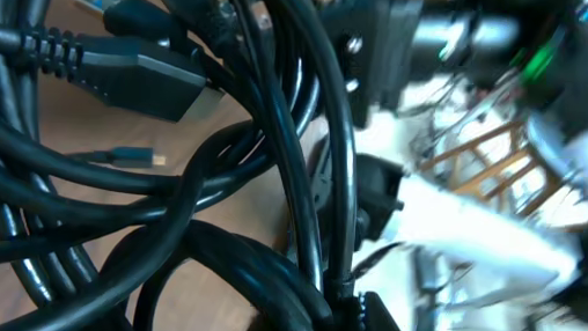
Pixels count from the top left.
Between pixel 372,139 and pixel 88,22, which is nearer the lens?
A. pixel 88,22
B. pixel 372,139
A
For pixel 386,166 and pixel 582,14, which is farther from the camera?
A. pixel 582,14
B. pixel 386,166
B
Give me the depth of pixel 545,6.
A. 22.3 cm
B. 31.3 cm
A
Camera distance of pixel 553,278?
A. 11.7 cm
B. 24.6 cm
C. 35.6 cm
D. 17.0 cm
C
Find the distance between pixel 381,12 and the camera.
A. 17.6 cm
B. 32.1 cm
A
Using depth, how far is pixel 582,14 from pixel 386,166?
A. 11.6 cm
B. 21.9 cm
B
